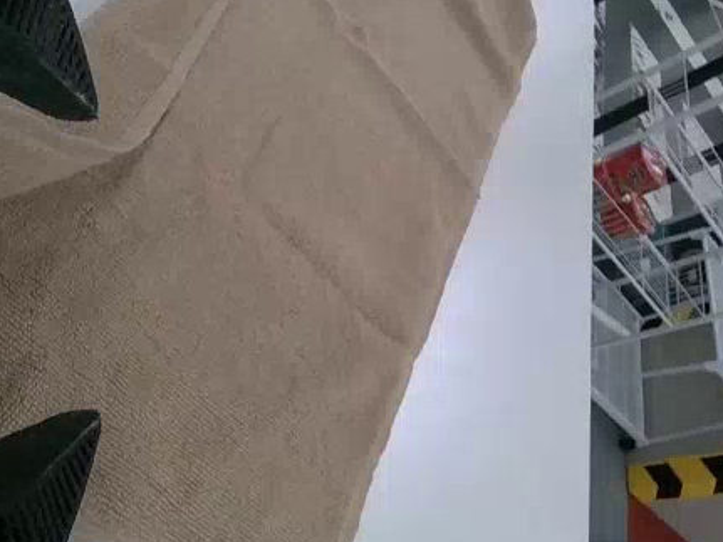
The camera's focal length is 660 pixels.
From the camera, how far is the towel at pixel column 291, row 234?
379 mm
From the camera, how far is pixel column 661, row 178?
1709 mm
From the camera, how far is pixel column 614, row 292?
2418 mm
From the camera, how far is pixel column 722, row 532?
2321 mm
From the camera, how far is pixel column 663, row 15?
5267 mm
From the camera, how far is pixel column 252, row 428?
315 mm
